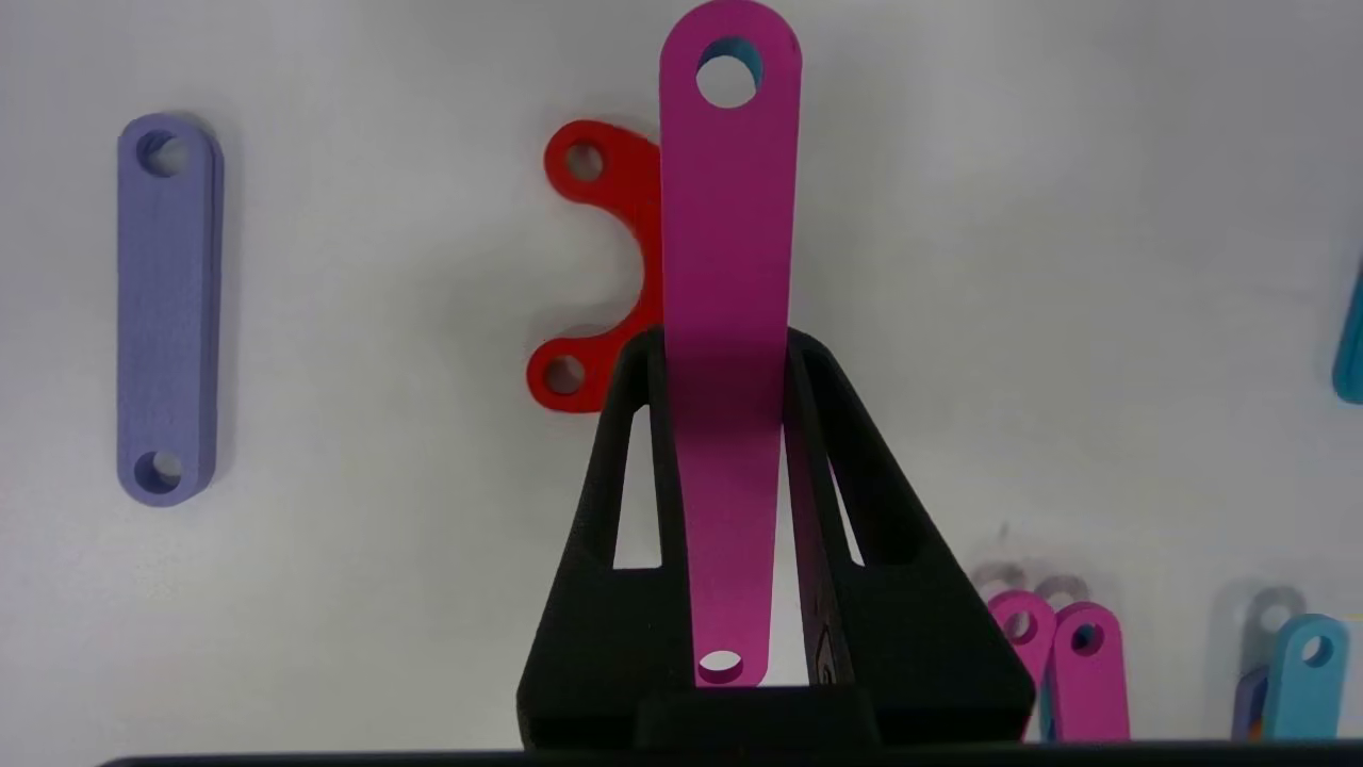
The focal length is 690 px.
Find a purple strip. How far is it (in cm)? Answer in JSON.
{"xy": [166, 310], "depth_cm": 15.5}
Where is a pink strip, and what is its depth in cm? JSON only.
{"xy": [729, 267], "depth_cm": 11.2}
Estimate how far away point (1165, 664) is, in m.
0.199
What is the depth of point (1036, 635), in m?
0.182
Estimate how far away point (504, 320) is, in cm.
17.1
